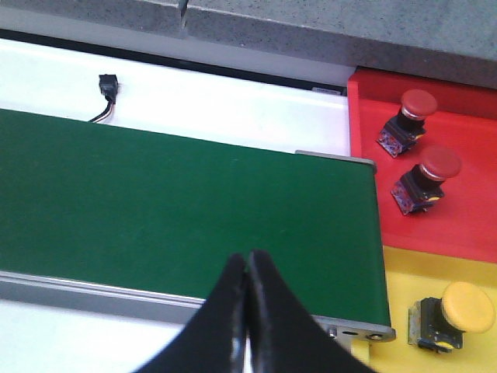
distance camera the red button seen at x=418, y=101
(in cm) Around 40.9 centimetres
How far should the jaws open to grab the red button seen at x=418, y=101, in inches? Around 1.4 inches
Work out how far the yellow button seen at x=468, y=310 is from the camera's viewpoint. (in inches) Around 11.0 inches
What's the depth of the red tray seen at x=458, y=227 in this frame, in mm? Around 410 millimetres
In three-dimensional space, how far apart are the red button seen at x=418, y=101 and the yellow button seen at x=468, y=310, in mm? Around 220 millimetres
